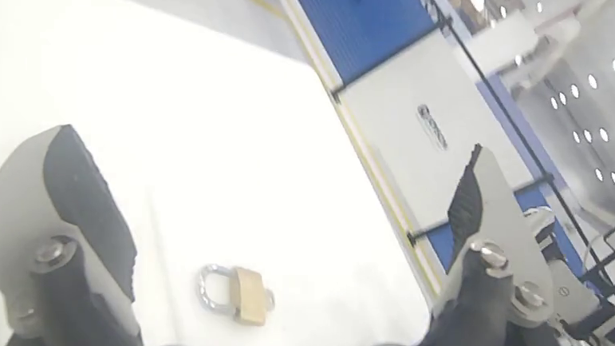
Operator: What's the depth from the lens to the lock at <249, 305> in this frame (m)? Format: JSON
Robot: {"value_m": 0.337}
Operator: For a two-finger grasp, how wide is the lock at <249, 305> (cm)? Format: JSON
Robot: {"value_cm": 4.2}
